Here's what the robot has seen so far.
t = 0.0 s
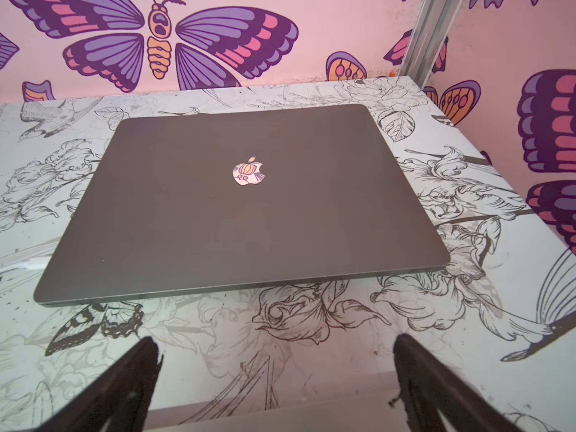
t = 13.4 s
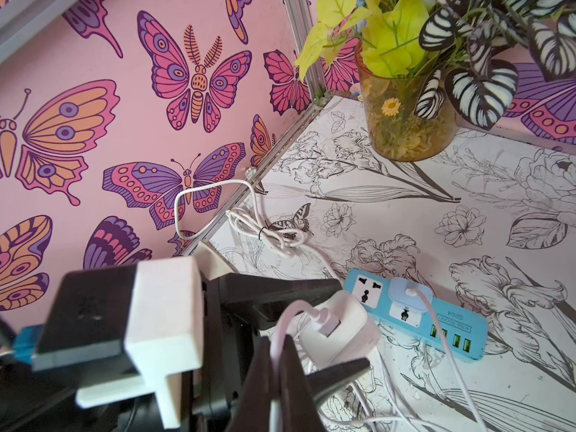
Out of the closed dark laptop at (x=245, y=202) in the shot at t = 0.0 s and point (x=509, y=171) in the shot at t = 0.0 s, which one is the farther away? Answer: Point (x=509, y=171) in the shot at t = 0.0 s
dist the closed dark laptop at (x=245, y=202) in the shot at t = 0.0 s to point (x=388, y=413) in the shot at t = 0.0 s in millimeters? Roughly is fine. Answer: Roughly 165 millimetres
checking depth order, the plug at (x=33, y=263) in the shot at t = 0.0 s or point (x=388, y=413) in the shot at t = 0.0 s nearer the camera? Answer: Point (x=388, y=413) in the shot at t = 0.0 s
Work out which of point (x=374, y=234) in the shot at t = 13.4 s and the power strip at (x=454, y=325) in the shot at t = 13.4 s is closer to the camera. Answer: The power strip at (x=454, y=325) in the shot at t = 13.4 s
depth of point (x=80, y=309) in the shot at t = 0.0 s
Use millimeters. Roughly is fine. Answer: Roughly 169 millimetres
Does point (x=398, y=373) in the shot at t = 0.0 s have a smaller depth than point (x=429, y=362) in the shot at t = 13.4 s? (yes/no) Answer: Yes
